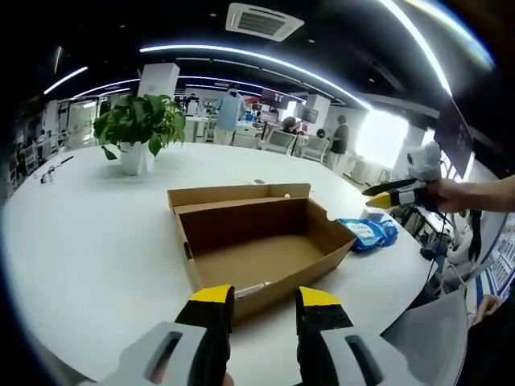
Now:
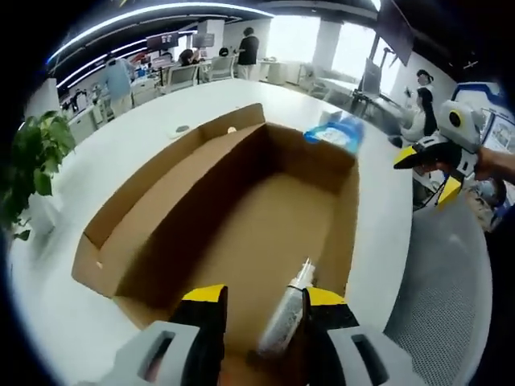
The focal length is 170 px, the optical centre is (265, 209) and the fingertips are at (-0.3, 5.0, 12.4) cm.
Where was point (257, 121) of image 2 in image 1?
[303, 195]
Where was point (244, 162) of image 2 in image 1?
[282, 215]
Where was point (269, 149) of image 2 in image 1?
[303, 217]
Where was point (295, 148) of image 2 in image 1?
[319, 222]
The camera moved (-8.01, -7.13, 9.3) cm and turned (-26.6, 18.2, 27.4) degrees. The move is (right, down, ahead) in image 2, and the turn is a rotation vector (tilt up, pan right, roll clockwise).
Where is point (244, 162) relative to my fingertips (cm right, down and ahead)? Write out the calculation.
Same point in image 1: (282, 215)
Lens distortion: small
With the camera's turn undone = (282, 215) rotated by (26.6, -18.2, -27.4) degrees = (208, 137)
Disparity in x = 208 − 244 = -36 px
Pixels from centre = 208 − 265 = -57 px
Depth = (focal length × move right − pixels from centre × move ahead) / disparity = (170 × (-8.01) − (-57) × 9.3) / (-36) = (-1361.7 − (-530.1)) / (-36) = -831.6 / (-36) = 23.1 cm
Right of the camera ≈ -3.0 cm
Down from the camera ≈ -6.5 cm
Offset = (right, down, depth) − fingertips = (-3.0, -6.5, 23.1) − (-0.3, 5.0, 12.4) = (-2.7, -11.5, 10.7) cm
Between the fingers? no
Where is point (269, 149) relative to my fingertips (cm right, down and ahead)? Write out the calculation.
Same point in image 1: (303, 217)
Lens distortion: small
With the camera's turn undone = (303, 217) rotated by (26.6, -18.2, -27.4) degrees = (230, 130)
Disparity in x = 230 − 269 = -39 px
Pixels from centre = 230 − 265 = -35 px
Depth = (focal length × move right − pixels from centre × move ahead) / disparity = (170 × (-8.01) − (-35) × 9.3) / (-39) = (-1361.7 − (-325.5)) / (-39) = -1036.2 / (-39) = 26.6 cm
Right of the camera ≈ 0.6 cm
Down from the camera ≈ -9.7 cm
Offset = (right, down, depth) − fingertips = (0.6, -9.7, 26.6) − (-0.3, 5.0, 12.4) = (0.9, -14.7, 14.2) cm
Between the fingers? no
